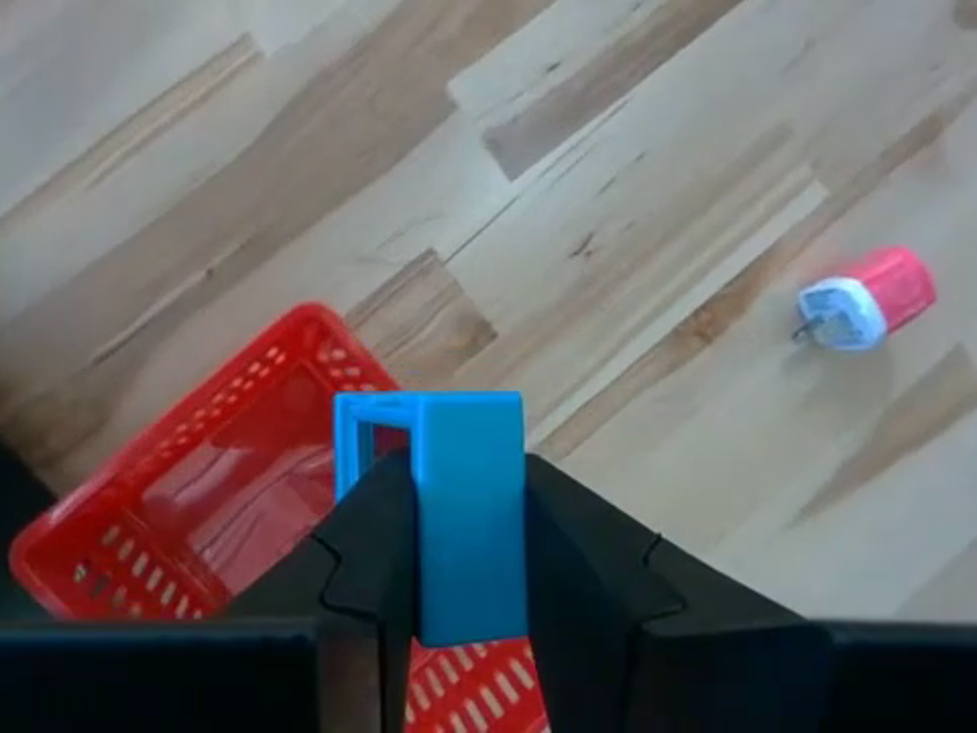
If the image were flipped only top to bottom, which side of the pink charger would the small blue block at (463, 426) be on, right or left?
Left

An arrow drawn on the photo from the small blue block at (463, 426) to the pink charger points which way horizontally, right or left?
Right

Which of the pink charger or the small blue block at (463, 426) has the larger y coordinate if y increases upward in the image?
The pink charger

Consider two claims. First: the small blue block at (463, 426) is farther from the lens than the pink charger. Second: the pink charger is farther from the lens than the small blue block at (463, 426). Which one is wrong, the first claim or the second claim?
The first claim

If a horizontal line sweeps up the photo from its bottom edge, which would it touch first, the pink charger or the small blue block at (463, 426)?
The small blue block

